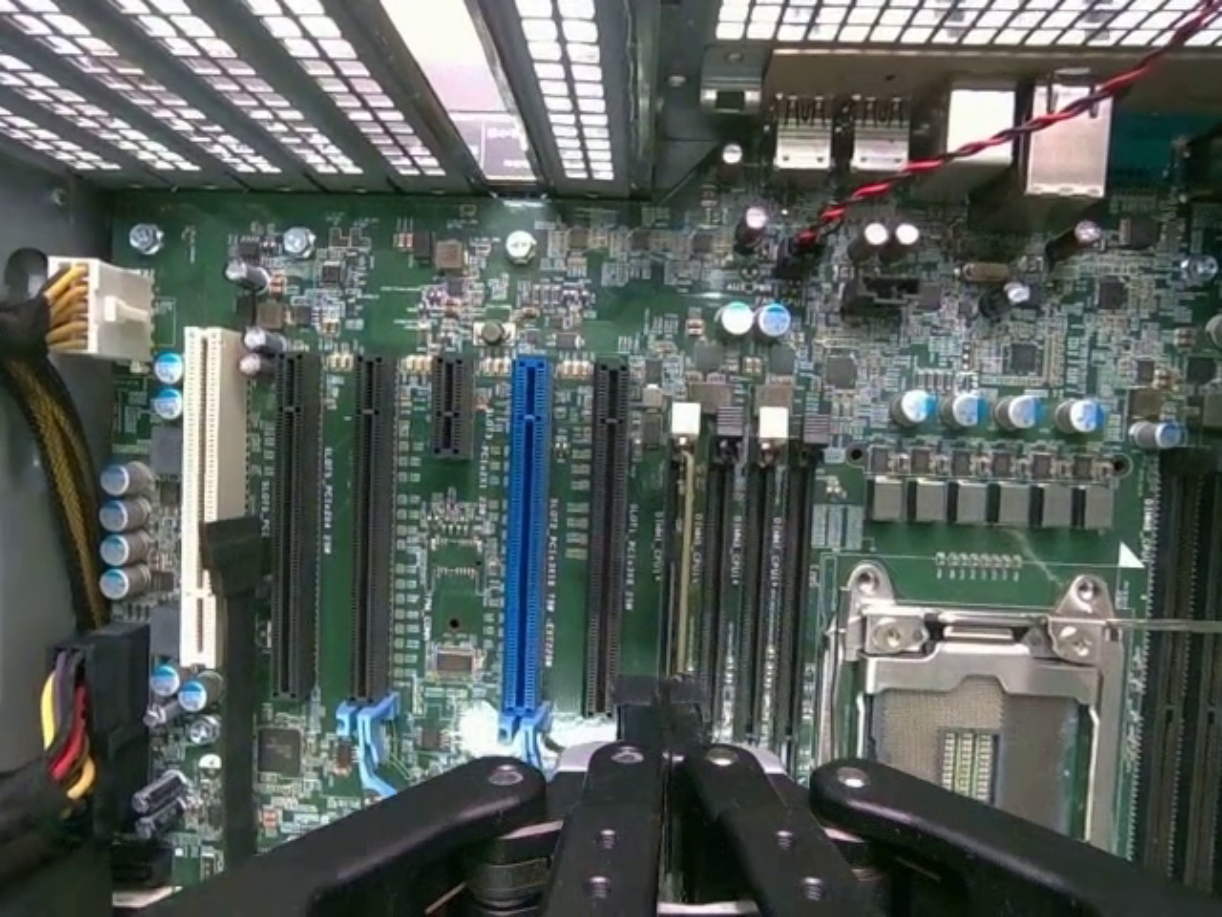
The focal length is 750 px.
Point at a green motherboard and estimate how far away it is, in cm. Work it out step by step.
Position in the image: (770, 520)
Endpoints: (254, 514), (1187, 522)
Apparent size = sqrt((1187 - 254)**2 + (522 - 514)**2) = 933 px
Actual size ~ 24.4 cm
Distance from the camera = focal length * actual size / apparent size = 750 * 24.4 / 933 = 19.6 cm
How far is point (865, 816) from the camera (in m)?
0.093
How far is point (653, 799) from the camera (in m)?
0.094
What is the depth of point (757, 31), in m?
0.151
